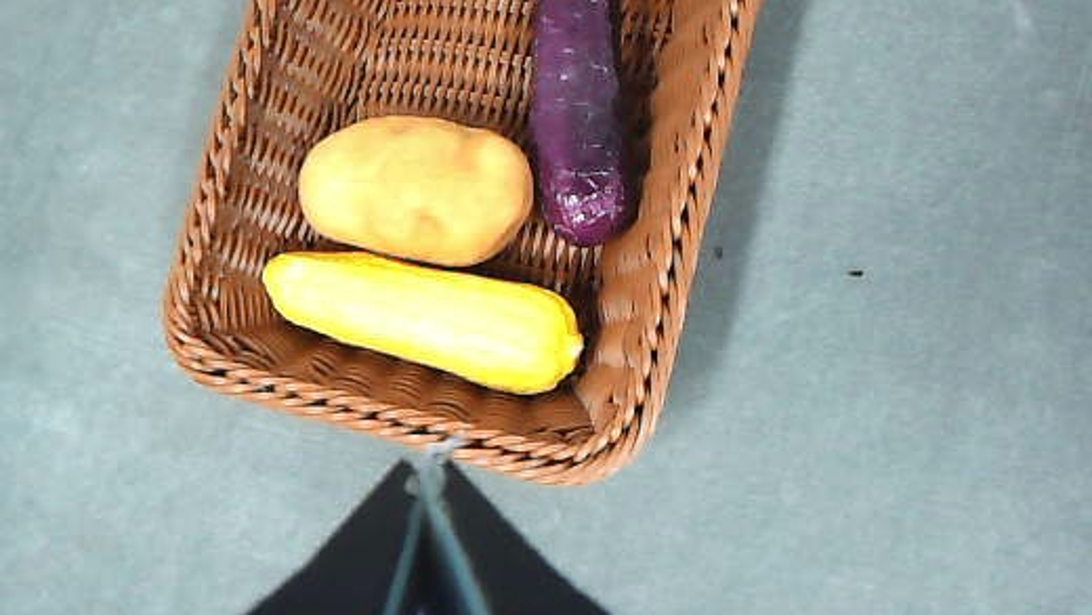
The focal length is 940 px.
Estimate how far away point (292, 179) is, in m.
0.403
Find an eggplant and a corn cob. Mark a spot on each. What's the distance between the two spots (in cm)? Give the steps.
Eggplant: pixel (580, 59), depth: about 36.5 cm
Corn cob: pixel (423, 320), depth: about 35.7 cm
Gap in the image plane: about 11.7 cm
Depth gap = 36.5 - 35.7 = 0.8 cm
Distance = sqrt(gap in the image plane^2 + depth gap^2) = sqrt(11.7^2 + 0.8^2) = 11.7 cm
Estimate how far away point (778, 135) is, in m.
0.394
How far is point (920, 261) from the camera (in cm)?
37.4
